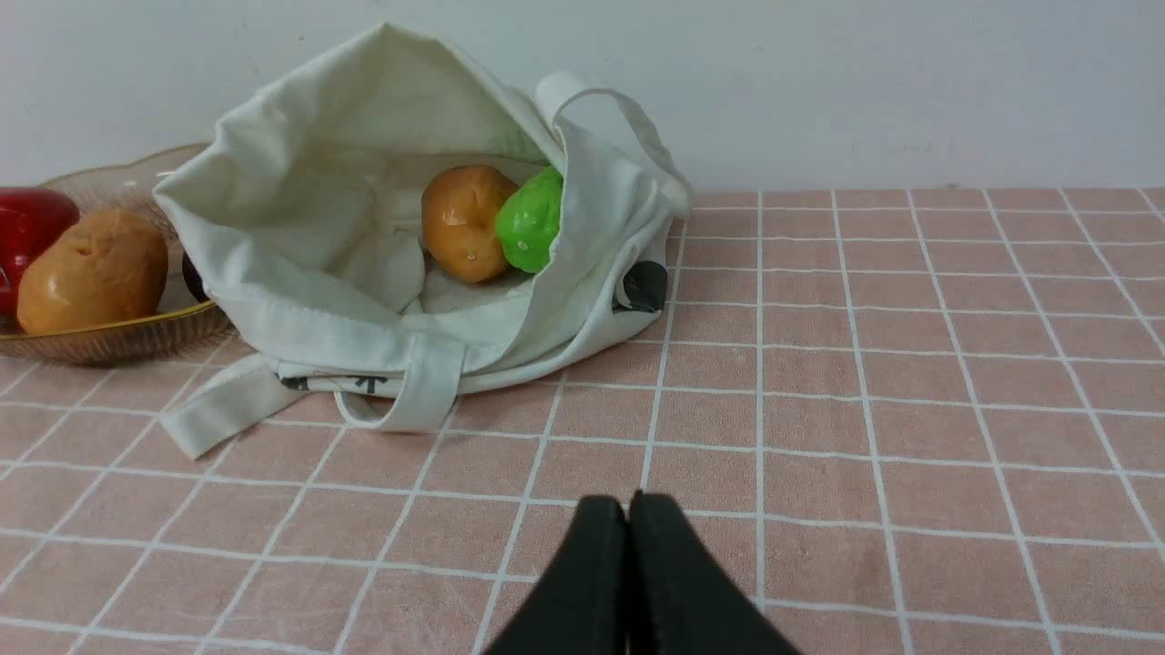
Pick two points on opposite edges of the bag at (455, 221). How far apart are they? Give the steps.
Real span ≈ 29.0 cm
Edges: (186, 252), (691, 195)
Span in the image = √((691 - 186)² + (252 - 195)²) = 508 px
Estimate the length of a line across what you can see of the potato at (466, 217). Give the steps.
Real span ≈ 6.7 cm
Edges: (459, 280), (473, 165)
Span in the image = √((473 - 459)² + (280 - 165)²) = 116 px
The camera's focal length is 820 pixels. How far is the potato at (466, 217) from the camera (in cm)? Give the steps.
Depth = focal length · real span / span in the image = 820 · 6.7 / 116 = 47.4 cm
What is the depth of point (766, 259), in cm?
51.9
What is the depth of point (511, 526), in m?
0.340
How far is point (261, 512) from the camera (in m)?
0.356
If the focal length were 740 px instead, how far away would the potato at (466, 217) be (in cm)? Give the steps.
Depth = focal length · real span / span in the image = 740 · 6.7 / 116 = 42.7 cm
